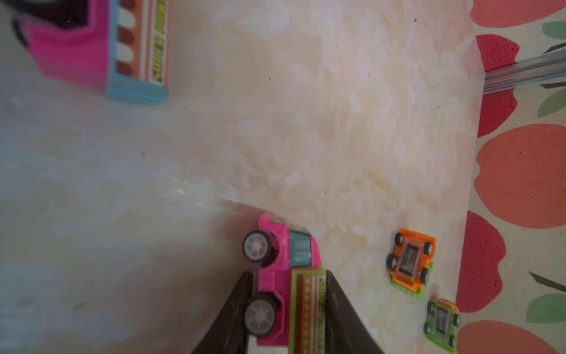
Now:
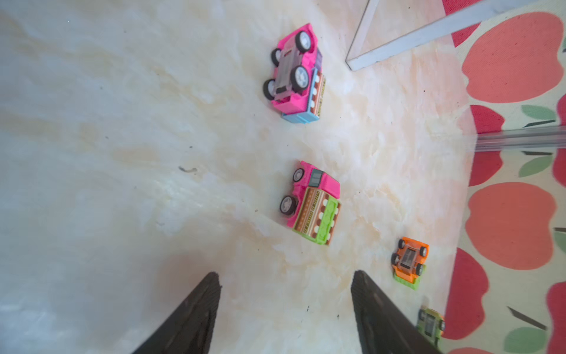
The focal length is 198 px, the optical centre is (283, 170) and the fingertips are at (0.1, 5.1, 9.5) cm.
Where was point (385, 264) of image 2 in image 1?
[378, 273]
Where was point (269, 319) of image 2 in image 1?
out of view
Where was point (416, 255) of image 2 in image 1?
[419, 254]
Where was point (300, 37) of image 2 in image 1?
out of view
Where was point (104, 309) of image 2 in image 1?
out of view
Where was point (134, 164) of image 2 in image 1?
out of view
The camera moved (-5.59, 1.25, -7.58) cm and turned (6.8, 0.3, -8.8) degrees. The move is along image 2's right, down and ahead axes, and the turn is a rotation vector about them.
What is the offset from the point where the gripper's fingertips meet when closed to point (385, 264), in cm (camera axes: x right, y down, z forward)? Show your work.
Match in image 1: (378, 273)
Lens distortion: small
Corrected for the turn = (378, 273) rotated by (-6.8, -0.3, 8.8) degrees = (364, 319)
Shift in y = 319 - 264 = 55 px
Pixels from centre = 319 - 170 = 149 px
Depth = (focal length * move down - pixels from centre * move ahead) / shift = (198 * 1.25 - 149 * (-7.58)) / 55 = (247.5 - (-1129.42)) / 55 = 1376.92 / 55 = 25.0 cm
Right of the camera: about 12.7 cm
Down from the camera: about 11.1 cm
Offset = (right, down, depth) - fingertips = (12.7, 11.1, 25.0) - (0.1, 5.1, 9.5) = (12.6, 6.0, 15.5) cm
Between the fingers? no
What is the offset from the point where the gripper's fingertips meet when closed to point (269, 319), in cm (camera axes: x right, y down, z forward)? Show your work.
Match in image 1: out of view, so can't triangulate
Depth: about 14.5 cm
Right of the camera: about -1.1 cm
Down from the camera: about 10.2 cm
Offset = (right, down, depth) - fingertips = (-1.1, 10.2, 14.5) - (0.1, 5.1, 9.5) = (-1.2, 5.1, 5.0) cm
Between the fingers? no
